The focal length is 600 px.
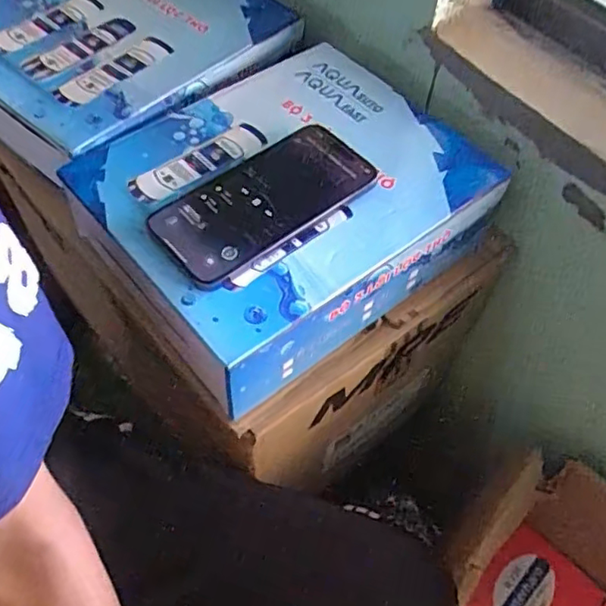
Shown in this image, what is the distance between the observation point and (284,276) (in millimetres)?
400

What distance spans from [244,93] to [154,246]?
17.8 cm

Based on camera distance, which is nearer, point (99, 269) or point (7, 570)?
point (7, 570)

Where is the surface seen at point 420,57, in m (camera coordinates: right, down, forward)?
(0.099, -0.208, 0.512)

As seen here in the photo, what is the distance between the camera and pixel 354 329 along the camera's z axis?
0.46m

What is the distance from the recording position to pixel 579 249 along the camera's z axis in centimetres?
48.0

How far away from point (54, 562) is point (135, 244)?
0.658ft

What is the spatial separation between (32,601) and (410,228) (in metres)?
0.32

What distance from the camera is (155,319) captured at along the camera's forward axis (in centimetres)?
44.8

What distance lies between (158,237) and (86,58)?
23.1 cm

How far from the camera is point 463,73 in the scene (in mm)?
482

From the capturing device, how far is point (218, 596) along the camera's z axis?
0.50 metres

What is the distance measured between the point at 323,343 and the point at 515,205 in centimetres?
21.4

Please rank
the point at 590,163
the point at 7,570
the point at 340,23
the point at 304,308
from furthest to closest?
1. the point at 340,23
2. the point at 590,163
3. the point at 304,308
4. the point at 7,570

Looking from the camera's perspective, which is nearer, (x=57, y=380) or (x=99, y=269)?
(x=57, y=380)

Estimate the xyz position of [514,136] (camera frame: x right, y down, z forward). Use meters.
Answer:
(0.166, -0.130, 0.473)

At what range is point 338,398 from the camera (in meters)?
0.47

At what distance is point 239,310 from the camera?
38.2 cm

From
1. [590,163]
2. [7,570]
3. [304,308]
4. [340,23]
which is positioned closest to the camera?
[7,570]

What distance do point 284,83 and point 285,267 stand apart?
19.5 cm

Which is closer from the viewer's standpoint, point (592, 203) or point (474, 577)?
point (592, 203)

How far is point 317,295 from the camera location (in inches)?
15.22

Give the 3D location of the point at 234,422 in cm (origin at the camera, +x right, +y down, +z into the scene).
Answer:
(-4.8, 8.3, 41.9)
